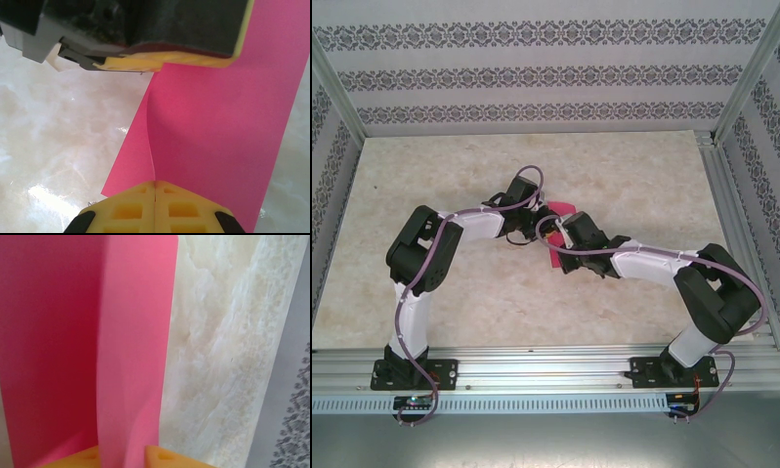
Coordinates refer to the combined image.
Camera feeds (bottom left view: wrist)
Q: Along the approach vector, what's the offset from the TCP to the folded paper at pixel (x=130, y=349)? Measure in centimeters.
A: 4.0 centimeters
